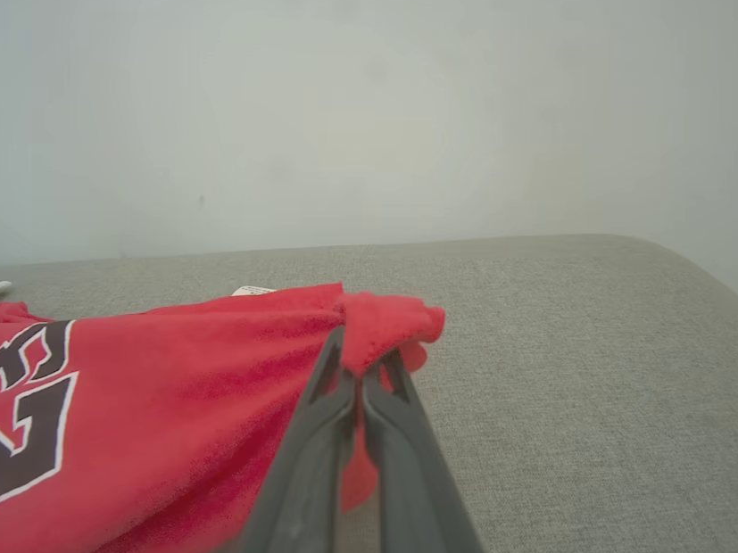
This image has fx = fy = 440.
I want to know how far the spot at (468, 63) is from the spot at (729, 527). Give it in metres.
0.448 metres
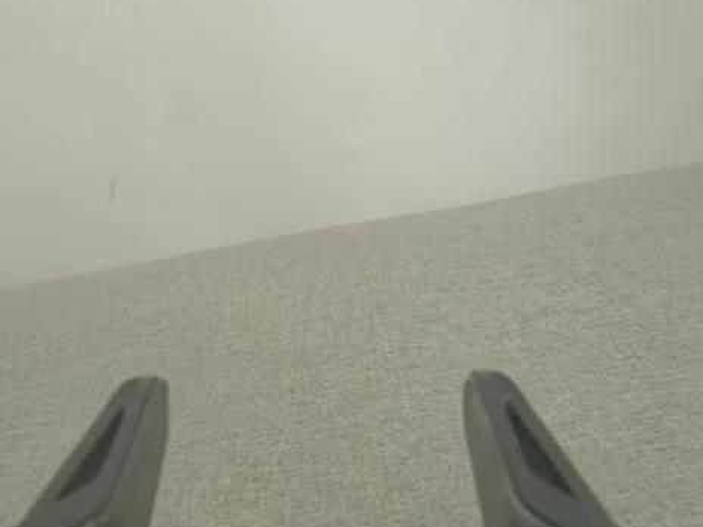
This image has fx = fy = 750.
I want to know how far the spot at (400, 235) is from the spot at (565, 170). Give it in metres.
0.236 metres
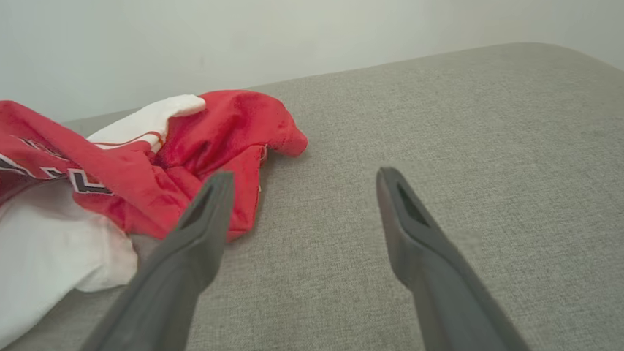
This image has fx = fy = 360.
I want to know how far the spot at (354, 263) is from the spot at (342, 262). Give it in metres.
0.007 metres
